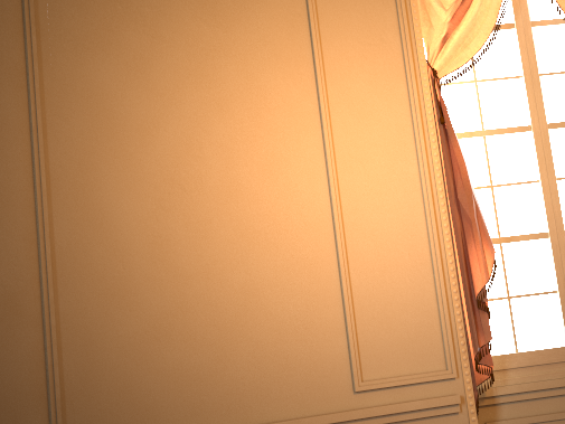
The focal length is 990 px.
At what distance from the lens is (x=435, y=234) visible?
5.19 meters

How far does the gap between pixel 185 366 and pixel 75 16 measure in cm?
164

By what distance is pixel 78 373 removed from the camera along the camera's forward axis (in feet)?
13.7

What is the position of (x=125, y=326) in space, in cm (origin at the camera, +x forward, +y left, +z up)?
(437, 67, -49)

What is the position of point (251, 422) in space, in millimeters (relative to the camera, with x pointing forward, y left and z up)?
(4660, 141, -971)

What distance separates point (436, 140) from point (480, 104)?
1.58 feet

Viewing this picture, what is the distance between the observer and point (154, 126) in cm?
467

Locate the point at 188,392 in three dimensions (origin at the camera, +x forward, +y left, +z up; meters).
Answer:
(4.51, 0.41, -0.80)

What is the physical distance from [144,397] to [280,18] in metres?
2.06

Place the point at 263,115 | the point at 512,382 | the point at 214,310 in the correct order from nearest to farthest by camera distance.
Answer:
the point at 214,310 → the point at 263,115 → the point at 512,382

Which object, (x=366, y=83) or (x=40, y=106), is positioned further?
(x=366, y=83)

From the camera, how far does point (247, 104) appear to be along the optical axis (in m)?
4.98

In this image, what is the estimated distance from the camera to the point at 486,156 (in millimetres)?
5560

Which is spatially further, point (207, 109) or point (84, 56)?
point (207, 109)

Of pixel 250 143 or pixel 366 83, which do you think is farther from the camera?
pixel 366 83

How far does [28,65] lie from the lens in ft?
13.9

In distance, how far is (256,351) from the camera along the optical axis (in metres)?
4.74

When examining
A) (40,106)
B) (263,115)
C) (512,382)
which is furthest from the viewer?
(512,382)

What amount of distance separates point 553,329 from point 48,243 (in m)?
2.80

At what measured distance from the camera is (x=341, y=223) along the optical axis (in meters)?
5.06

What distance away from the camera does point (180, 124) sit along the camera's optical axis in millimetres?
4755

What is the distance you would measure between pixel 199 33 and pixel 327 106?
0.76 meters

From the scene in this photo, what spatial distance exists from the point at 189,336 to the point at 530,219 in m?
2.11
